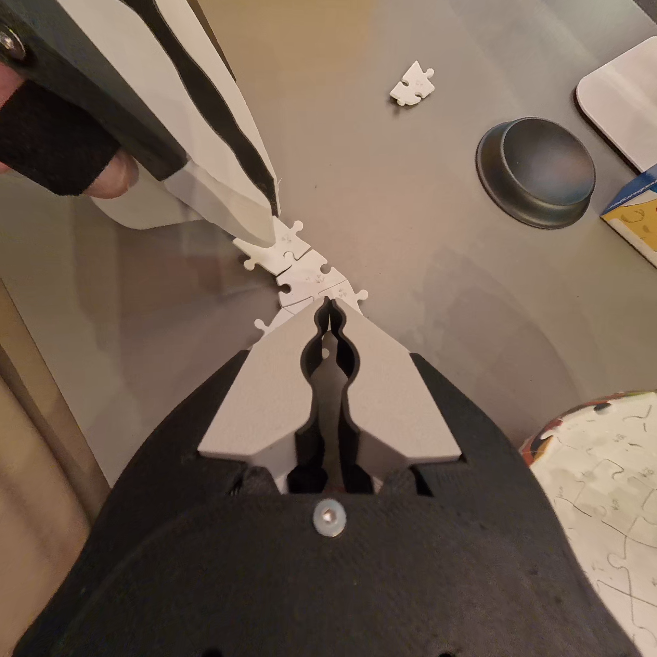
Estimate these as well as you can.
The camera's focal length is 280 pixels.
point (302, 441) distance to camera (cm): 7
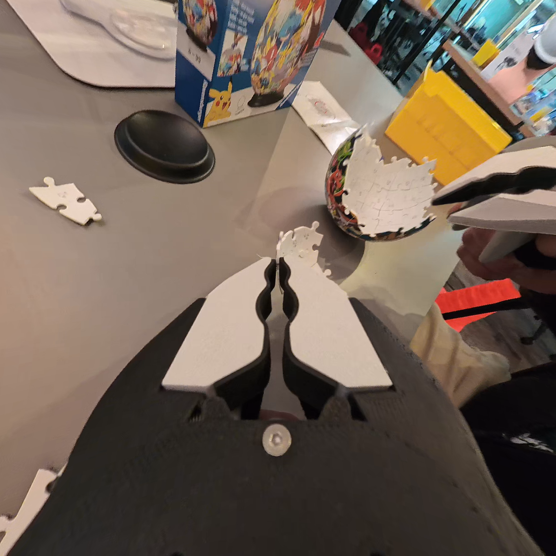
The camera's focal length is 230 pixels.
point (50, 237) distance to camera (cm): 16
